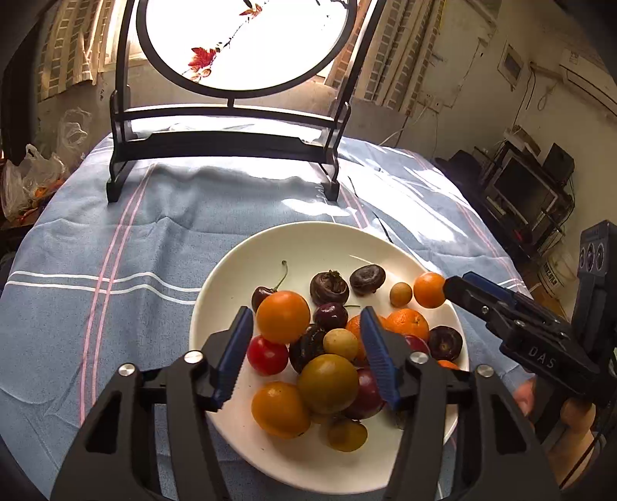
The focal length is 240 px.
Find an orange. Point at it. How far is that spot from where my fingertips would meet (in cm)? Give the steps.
Where the fingertips would meet: pixel (305, 314), depth ≈ 13.1 cm
Orange: pixel (284, 315), depth ≈ 14.6 cm
Ahead = object depth − fingertip depth = 14.6 − 13.1 = 1.5 cm
Right of the fingertips ≈ -1.3 cm
Down from the fingertips ≈ 0.5 cm
Distance = √(ahead² + right² + down²) = √(1.5² + (-1.3)² + 0.5²) = 2.0 cm
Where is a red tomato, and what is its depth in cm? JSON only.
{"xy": [266, 357], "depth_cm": 15.1}
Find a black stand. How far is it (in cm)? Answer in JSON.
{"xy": [178, 143], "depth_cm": 28.9}
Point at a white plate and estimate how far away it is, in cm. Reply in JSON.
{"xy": [341, 241], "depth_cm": 26.1}
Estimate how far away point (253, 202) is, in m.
0.314
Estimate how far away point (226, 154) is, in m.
0.327
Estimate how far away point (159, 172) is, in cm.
28.9
